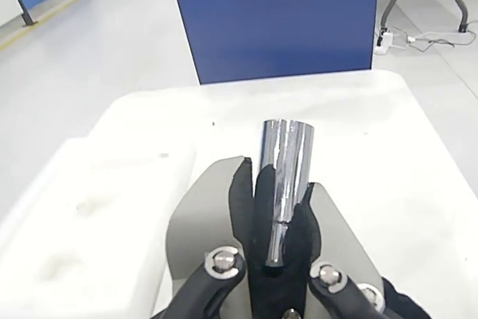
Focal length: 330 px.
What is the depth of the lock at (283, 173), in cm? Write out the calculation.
Actual size ≈ 5.4 cm
Edge pixels: (275, 267), (289, 120)
Apparent size = sqrt((289 - 275)^2 + (267 - 120)^2) = 148 px
Distance from the camera = focal length * actual size / apparent size = 330 * 5.4 / 148 = 12.0 cm
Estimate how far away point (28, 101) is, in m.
2.129
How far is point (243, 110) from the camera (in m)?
0.618
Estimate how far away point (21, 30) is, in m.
3.410
